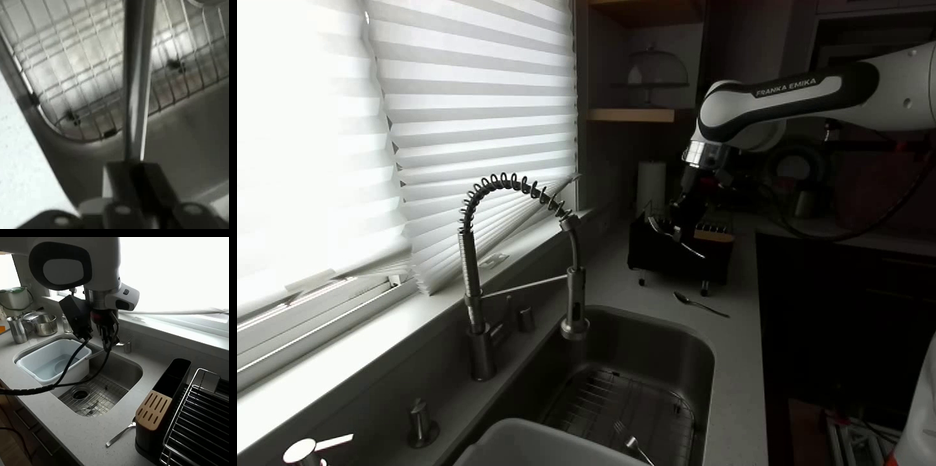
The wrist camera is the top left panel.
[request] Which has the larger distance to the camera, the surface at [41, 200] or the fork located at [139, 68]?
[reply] The surface at [41, 200].
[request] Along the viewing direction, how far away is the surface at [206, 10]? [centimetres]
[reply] Approximately 70.0 centimetres.
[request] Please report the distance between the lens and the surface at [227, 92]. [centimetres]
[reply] Approximately 73.7 centimetres.
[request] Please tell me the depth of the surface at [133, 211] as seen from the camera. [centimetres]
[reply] Approximately 12.9 centimetres.
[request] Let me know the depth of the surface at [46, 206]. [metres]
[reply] Approximately 0.456 metres.
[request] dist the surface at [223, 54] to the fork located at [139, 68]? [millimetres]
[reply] Approximately 604 millimetres.
